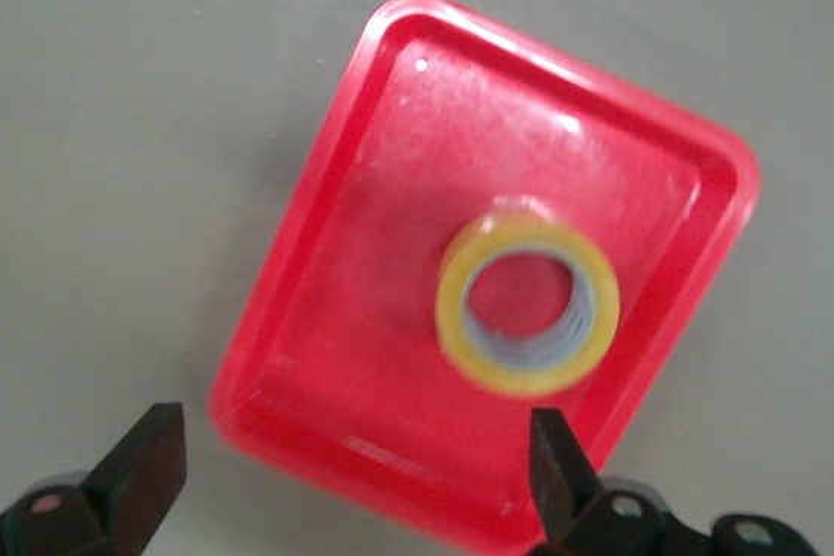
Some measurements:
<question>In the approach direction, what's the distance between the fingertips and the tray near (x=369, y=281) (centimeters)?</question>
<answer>~24.8 cm</answer>
